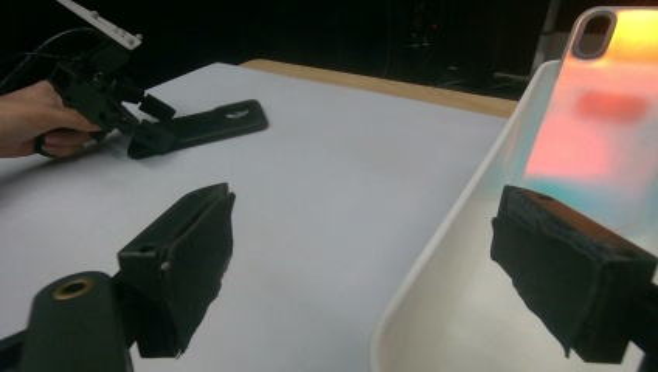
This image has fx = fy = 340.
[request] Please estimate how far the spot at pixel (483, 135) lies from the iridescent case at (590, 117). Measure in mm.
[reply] 124 millimeters
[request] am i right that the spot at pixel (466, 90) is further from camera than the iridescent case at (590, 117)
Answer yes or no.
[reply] yes
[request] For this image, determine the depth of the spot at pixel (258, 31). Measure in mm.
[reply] 1519 millimeters
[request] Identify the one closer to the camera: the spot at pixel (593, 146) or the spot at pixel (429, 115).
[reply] the spot at pixel (593, 146)
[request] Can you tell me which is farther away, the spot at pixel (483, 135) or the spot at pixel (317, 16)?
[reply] the spot at pixel (317, 16)
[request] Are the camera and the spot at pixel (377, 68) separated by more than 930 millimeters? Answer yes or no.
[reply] yes
